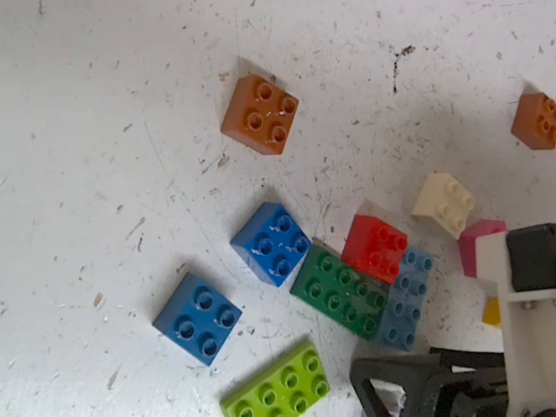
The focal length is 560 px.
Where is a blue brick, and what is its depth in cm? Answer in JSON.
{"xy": [195, 318], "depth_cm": 28.4}
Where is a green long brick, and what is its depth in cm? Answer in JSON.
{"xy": [284, 391], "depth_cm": 32.3}
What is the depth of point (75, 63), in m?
0.27
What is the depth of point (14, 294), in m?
0.26
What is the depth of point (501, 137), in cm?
43.0
